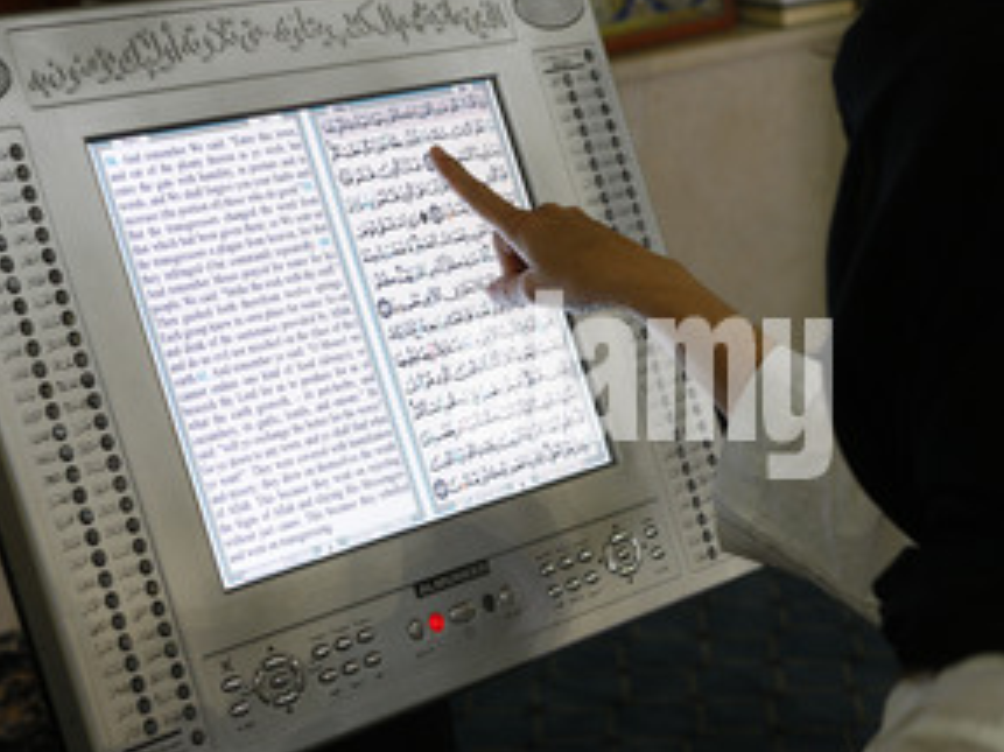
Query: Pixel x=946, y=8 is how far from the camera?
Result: 61.3 inches, roughly.
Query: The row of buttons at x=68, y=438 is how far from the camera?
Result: 69.5 inches, roughly.
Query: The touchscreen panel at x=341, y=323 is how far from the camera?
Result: 74.4 inches, roughly.
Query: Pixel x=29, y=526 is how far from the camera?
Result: 68.4 inches, roughly.
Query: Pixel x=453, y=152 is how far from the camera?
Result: 78.5 inches, roughly.
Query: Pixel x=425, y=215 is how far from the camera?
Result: 76.7 inches, roughly.
